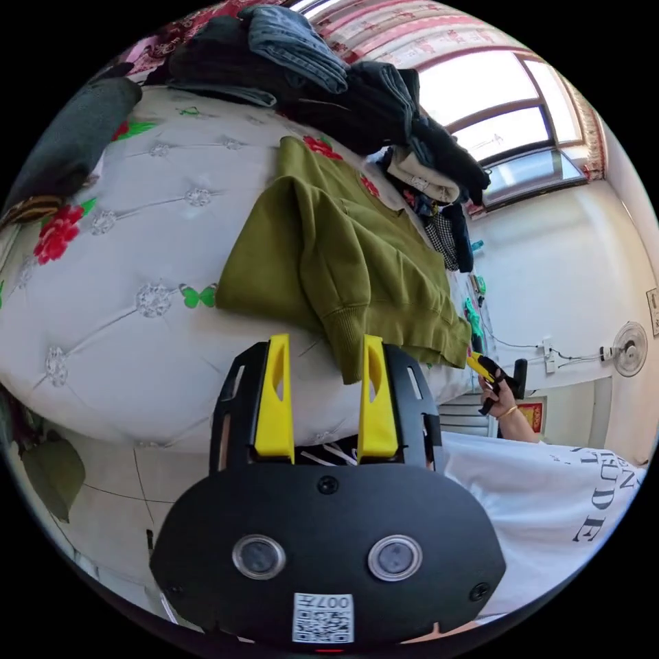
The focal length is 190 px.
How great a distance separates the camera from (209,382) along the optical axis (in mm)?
172

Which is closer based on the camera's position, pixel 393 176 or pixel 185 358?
pixel 185 358

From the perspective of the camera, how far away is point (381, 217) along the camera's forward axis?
1.419 feet

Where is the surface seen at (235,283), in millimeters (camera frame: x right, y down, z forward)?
(-100, -52, 179)

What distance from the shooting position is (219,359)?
18.3cm

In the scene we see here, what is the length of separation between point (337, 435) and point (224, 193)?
40.9cm

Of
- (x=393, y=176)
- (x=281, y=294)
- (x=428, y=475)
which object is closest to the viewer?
(x=428, y=475)

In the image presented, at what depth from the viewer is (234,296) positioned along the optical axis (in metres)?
0.184

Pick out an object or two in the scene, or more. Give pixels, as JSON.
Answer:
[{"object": "bean green long sleeve", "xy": [357, 255]}, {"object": "ribbed sleeve cuff", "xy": [347, 336]}, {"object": "bed", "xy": [123, 274]}]

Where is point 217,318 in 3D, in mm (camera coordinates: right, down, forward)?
(-129, -18, 190)

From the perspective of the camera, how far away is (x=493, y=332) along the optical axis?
6.013 feet

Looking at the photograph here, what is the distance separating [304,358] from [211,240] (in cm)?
19.8

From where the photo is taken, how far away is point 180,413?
0.478 ft

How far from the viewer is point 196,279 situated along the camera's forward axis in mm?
181

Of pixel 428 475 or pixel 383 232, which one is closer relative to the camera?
pixel 428 475

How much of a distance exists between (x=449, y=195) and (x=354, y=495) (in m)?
1.014

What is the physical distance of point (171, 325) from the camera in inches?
6.13

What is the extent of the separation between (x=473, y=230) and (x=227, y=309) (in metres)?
3.019
